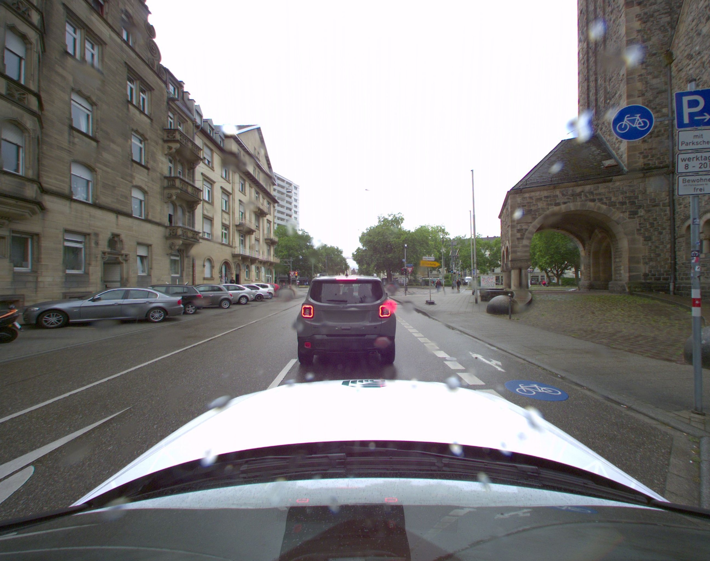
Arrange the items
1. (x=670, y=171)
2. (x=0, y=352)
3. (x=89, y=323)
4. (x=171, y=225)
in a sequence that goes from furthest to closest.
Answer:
(x=171, y=225) > (x=89, y=323) > (x=0, y=352) > (x=670, y=171)

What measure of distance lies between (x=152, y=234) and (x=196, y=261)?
17.4 ft

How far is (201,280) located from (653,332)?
28343 mm

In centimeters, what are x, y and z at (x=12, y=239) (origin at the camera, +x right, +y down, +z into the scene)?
(-1447, -161, 1107)

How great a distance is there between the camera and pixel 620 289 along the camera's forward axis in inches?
579

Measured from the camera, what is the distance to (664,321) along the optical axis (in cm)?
777

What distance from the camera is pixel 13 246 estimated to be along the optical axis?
1108 centimetres

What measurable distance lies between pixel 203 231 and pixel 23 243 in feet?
44.7

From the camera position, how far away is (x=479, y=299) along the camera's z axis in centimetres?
1842

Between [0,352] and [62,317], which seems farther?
[62,317]

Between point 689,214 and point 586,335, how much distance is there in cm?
1163

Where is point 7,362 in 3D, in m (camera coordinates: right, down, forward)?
(-7.59, 1.77, 5.73)

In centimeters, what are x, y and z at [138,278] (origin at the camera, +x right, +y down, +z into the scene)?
(-1451, -3, 1737)

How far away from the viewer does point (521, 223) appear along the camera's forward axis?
1602 cm

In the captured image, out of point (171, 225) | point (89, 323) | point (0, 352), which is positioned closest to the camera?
point (0, 352)

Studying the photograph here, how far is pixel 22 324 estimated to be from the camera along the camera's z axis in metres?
7.22

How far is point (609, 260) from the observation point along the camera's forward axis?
17742 mm

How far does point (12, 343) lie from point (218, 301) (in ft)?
31.0

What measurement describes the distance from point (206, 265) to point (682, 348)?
29.5 meters

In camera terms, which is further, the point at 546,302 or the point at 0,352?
the point at 546,302

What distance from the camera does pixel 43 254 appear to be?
12.1 metres

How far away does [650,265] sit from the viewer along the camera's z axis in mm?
13657

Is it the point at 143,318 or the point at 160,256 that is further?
the point at 160,256
